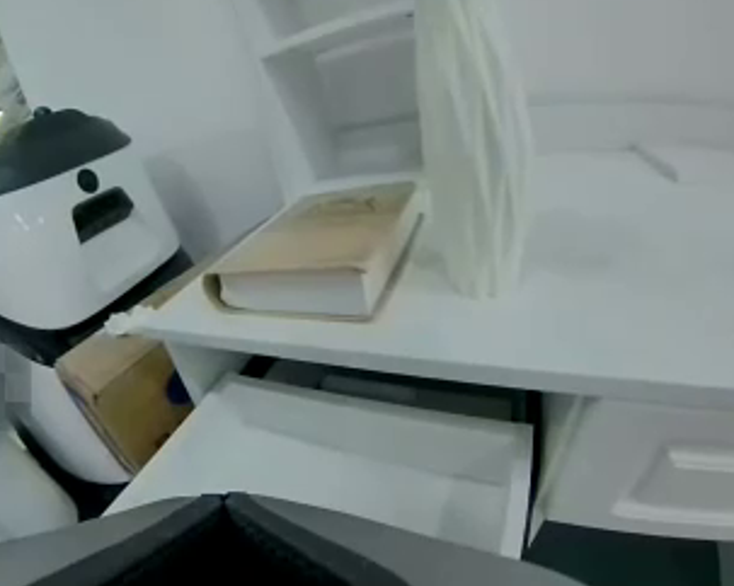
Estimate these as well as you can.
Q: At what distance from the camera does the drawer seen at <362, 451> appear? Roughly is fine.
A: About 39 centimetres
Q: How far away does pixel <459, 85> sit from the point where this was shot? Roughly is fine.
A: About 22 centimetres
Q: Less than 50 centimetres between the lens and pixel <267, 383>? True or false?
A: True
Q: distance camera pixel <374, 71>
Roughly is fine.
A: About 69 centimetres
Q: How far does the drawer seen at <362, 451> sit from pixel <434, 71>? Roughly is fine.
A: About 36 centimetres
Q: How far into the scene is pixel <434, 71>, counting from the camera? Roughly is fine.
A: About 22 centimetres
